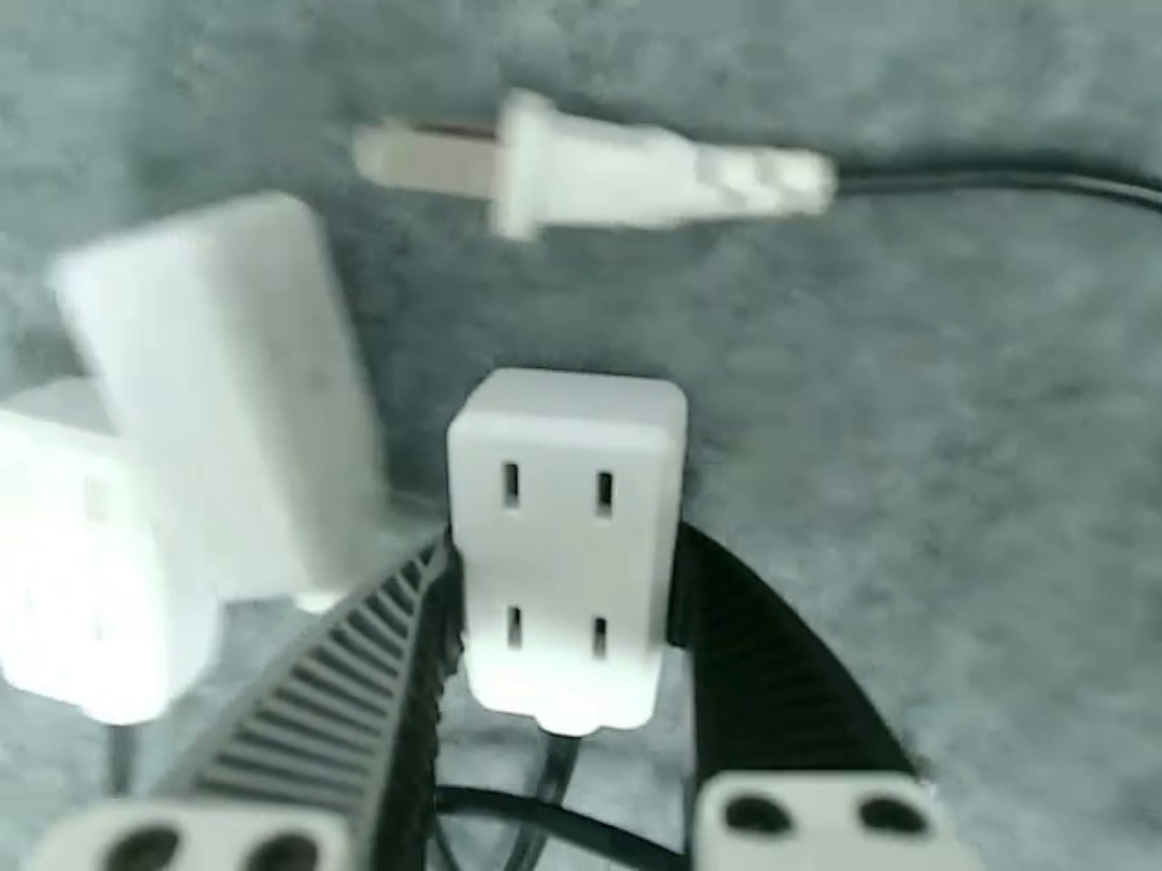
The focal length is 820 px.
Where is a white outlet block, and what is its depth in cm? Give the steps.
Position in the image: (567, 456)
Edges: (456, 545), (670, 561)
Apparent span = √((670 - 456)² + (561 - 545)²) = 215 px
Actual span ≈ 3.0 cm
Depth = focal length × actual span / apparent span = 820 × 3.0 / 215 = 11.4 cm
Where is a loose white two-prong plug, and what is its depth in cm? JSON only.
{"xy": [601, 167], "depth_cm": 10.9}
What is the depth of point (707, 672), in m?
0.096
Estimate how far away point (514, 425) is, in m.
0.113
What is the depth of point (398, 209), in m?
0.125
